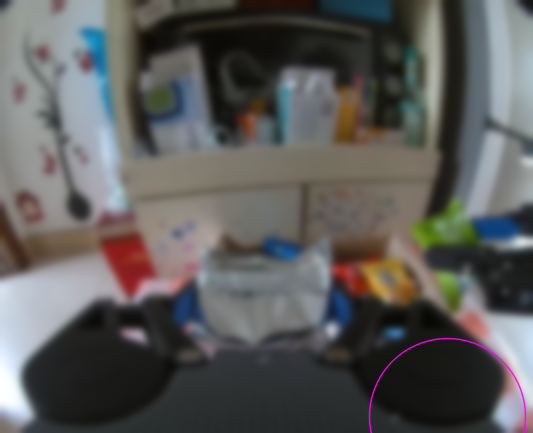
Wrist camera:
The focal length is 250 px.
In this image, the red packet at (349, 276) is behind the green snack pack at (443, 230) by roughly 164 millimetres.
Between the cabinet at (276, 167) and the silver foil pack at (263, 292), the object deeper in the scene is the cabinet.
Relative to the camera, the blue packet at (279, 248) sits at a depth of 354 millimetres.
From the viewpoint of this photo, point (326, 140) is 342 millimetres away.
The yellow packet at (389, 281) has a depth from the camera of 291 millimetres.
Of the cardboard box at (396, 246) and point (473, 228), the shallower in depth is point (473, 228).
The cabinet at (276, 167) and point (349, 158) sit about 112 millimetres from each other.
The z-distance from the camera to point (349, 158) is 348 millimetres.
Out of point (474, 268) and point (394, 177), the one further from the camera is point (394, 177).
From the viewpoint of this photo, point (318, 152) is 339 millimetres away.
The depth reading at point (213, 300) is 123 millimetres.
